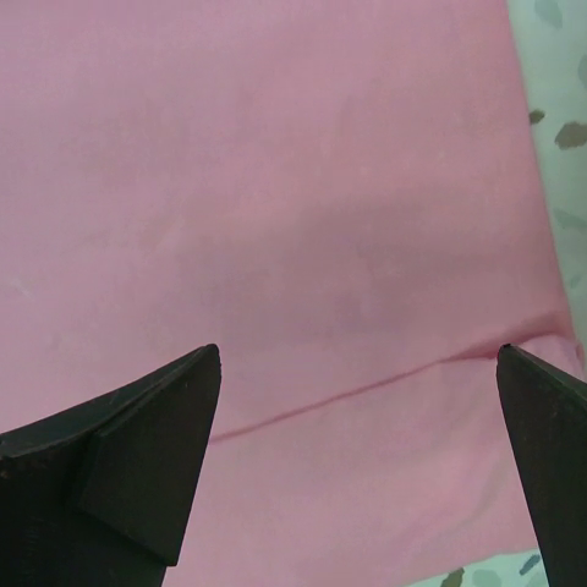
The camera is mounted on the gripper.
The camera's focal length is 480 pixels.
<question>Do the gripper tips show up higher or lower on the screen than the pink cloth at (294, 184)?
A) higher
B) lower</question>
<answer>B</answer>
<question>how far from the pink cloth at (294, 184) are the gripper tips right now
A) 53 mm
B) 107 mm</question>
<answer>B</answer>
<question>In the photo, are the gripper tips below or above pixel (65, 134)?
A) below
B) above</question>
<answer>A</answer>
